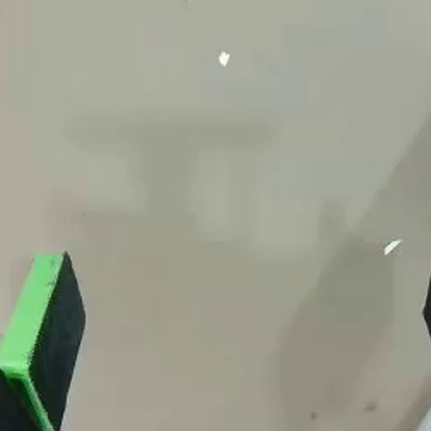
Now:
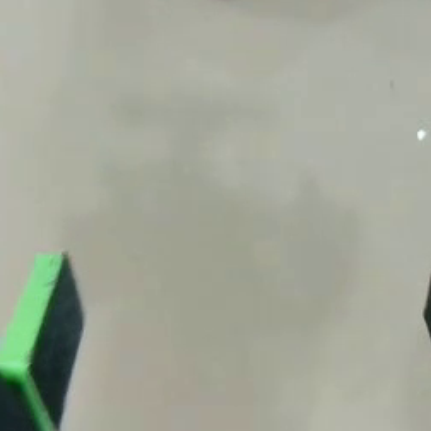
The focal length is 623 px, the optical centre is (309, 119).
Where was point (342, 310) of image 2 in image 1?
[165, 321]
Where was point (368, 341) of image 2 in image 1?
[213, 357]
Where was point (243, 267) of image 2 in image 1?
[18, 285]
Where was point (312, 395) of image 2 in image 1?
out of view
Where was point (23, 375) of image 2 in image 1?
on the gripper
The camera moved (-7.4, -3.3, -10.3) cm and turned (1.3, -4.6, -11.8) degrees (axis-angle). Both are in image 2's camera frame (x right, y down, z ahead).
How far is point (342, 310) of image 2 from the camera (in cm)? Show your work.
In image 1: (165, 321)
Lens distortion: too large to triangulate
Depth ~ 34.5 cm
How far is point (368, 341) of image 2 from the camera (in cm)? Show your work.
In image 1: (213, 357)
Lens distortion: too large to triangulate
Depth ~ 34.6 cm
